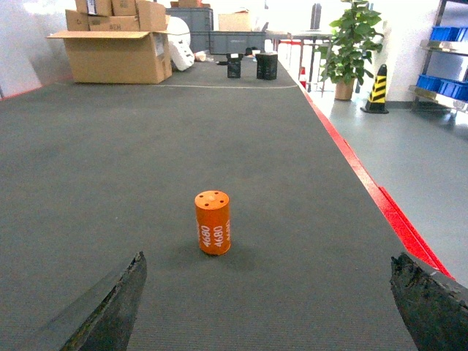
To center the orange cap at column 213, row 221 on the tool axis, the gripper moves 44 mm left and 156 mm down.
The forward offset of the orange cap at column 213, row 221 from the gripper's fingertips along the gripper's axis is 216 mm.
